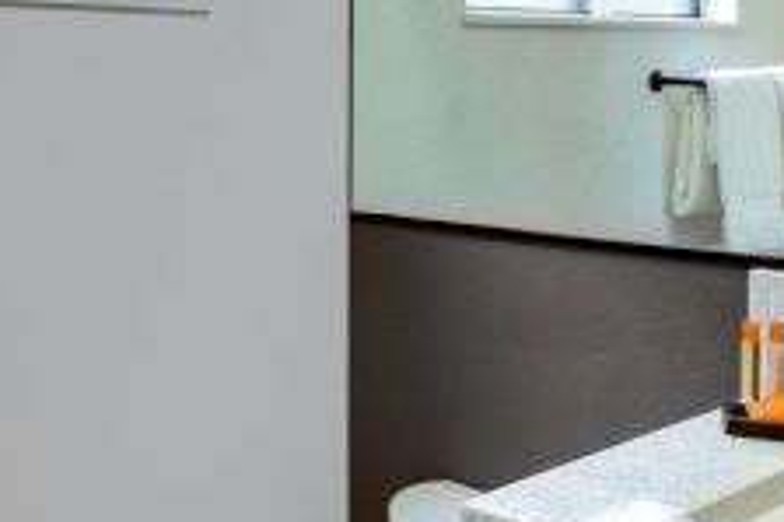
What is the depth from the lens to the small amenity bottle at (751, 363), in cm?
143.8
